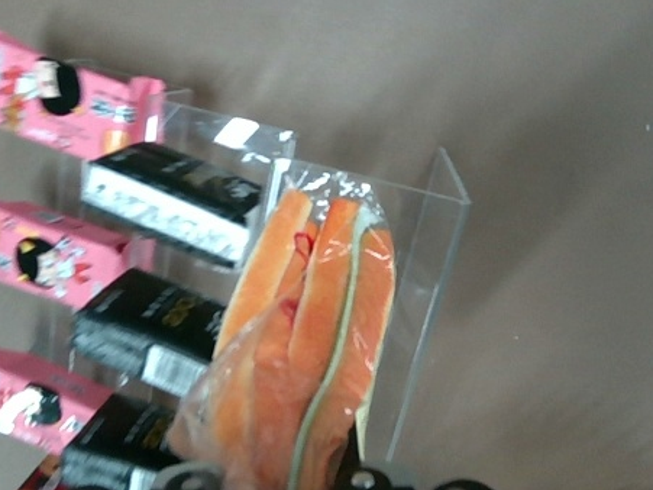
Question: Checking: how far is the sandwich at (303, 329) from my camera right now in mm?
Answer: approx. 142 mm

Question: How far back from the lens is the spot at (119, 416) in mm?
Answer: approx. 308 mm

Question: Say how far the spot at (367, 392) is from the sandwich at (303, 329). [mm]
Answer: approx. 22 mm

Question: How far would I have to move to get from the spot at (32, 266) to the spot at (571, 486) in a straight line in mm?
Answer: approx. 401 mm

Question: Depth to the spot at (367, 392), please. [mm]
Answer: approx. 139 mm

